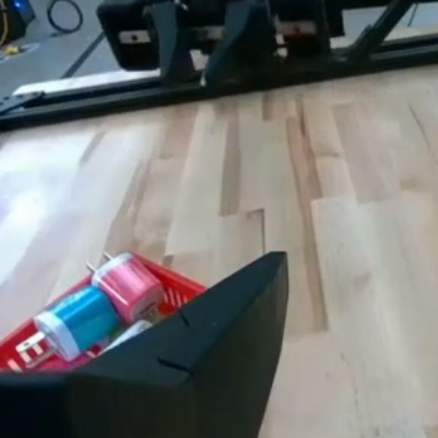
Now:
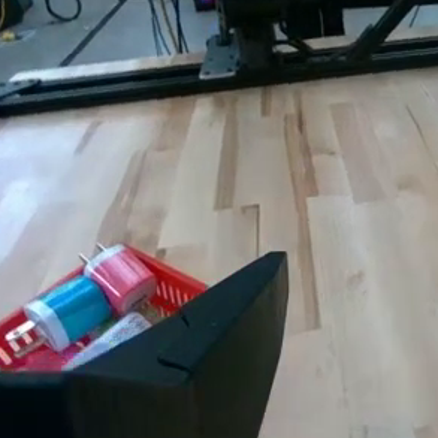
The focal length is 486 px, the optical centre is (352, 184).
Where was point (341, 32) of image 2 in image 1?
[341, 33]
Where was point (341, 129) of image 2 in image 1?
[343, 130]
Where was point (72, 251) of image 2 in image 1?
[80, 261]
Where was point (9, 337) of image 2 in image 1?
[20, 348]
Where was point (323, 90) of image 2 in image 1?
[324, 92]
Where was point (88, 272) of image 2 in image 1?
[96, 282]
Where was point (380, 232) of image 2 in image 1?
[385, 232]
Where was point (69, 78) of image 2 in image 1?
[72, 89]
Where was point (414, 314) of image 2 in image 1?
[422, 313]
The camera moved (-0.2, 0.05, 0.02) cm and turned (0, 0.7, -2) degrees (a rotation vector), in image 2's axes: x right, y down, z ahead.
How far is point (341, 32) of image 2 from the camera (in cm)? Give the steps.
Match in image 1: (341, 33)
Lens distortion: small
Without the rotation = (341, 33) rotated by (0, -0.7, 2) degrees = (340, 33)
Disparity in x = 340 - 341 = -1 px, too small to triangulate
Depth: about 99.4 cm
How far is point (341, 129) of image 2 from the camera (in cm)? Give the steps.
Match in image 1: (343, 130)
Lens distortion: small
Without the rotation = (343, 130) rotated by (0, -0.7, 2) degrees = (339, 130)
Disparity in x = 339 - 341 = -2 px, too small to triangulate
Depth: about 56.6 cm
